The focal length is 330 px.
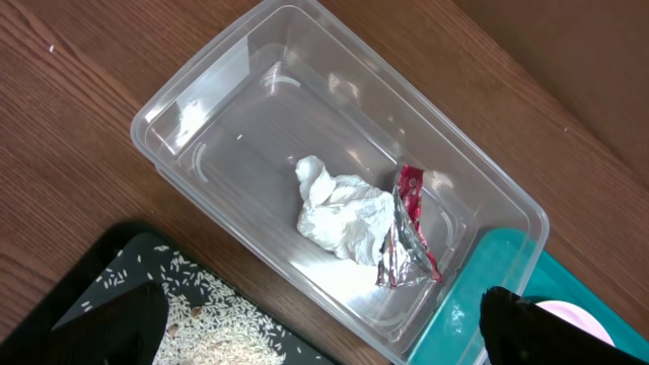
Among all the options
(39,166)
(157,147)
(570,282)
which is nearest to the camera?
(157,147)

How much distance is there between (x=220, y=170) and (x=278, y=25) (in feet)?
0.49

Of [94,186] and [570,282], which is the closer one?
[94,186]

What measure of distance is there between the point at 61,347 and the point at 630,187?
63.1cm

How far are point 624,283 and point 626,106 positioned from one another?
0.23m

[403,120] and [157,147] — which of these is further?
[403,120]

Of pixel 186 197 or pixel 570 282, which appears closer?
pixel 186 197

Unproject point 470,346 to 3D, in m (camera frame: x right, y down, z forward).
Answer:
(0.160, 0.180, 0.362)

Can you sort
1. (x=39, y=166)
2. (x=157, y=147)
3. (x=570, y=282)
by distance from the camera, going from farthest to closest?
(x=570, y=282)
(x=39, y=166)
(x=157, y=147)

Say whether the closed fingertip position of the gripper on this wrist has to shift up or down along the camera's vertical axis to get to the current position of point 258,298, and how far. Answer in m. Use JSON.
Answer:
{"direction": "down", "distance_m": 0.079}

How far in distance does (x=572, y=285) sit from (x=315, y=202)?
343 millimetres

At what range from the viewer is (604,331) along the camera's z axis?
1.283ft

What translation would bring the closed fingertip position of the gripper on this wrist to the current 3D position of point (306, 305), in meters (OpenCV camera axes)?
(-0.018, 0.089, 0.235)

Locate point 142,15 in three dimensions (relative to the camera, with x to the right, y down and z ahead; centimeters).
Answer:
(-19.1, -17.5, 34.1)

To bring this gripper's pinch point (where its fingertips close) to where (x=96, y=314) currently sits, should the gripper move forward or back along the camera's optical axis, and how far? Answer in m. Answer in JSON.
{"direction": "back", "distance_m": 0.025}

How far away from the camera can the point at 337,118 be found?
371 millimetres

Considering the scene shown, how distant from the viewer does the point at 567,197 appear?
436 mm

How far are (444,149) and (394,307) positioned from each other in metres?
0.17

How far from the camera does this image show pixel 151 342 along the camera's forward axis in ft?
0.29

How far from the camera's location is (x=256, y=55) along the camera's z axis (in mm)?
309

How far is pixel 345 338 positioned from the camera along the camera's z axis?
13.18 inches

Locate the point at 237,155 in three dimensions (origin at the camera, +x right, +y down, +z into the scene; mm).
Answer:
(-90, -28, 337)

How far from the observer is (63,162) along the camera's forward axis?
30.2cm

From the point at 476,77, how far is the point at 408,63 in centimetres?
9.8

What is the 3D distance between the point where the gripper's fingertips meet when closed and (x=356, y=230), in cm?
22.2

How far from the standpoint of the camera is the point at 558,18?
39.0 centimetres

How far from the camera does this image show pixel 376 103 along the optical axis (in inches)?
13.04
